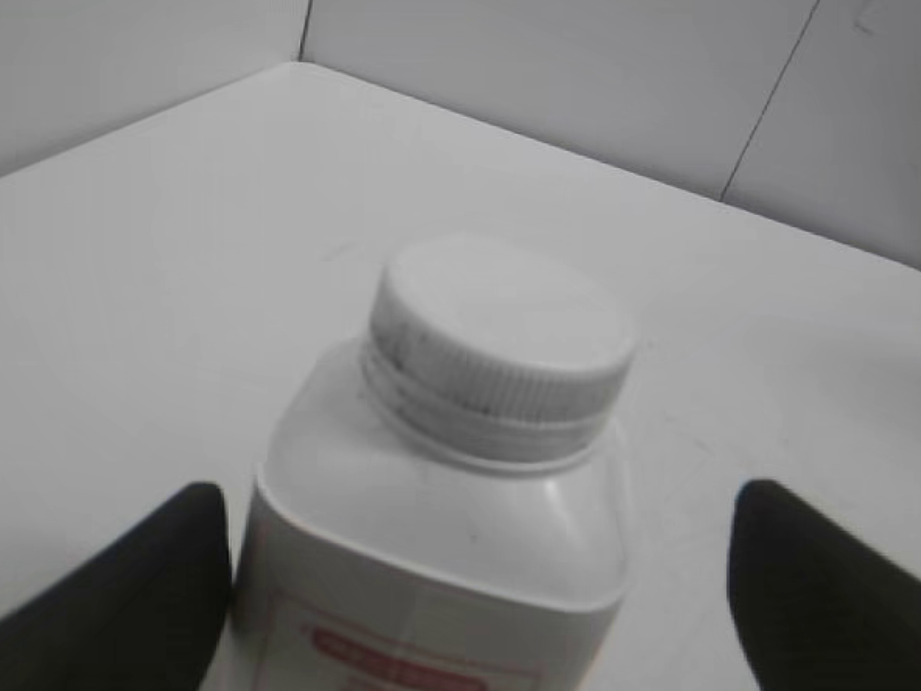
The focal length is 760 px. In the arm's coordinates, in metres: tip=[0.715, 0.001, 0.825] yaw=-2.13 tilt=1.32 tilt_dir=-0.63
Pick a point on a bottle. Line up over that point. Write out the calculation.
Bottle: at (436, 511)
Where the gripper would land: (482, 539)
Error right in the image ≈ -0.011 m
Error up in the image ≈ -0.012 m (measured parallel to the ground, though from here the point appears above the landing spot)
Image right, in the arm's axes = (cos(yaw), sin(yaw)) = (cos(-2.13), sin(-2.13)) = (-0.531, -0.848)
Image up, in the arm's axes = (-sin(yaw), cos(yaw)) = (0.848, -0.531)
Move = error right × image right + error up × image up = -0.011 × (-0.531, -0.848) + (-0.012) × (0.848, -0.531) = (-0.004, 0.016) m
New position = tip + move = (0.715, 0.001) + (-0.004, 0.016) = (0.711, 0.017) m
Distance to move = √((-0.004)² + 0.016²) = 0.016 m
Already lined up (within 0.02 m)? 0.016 < 0.02, so yes
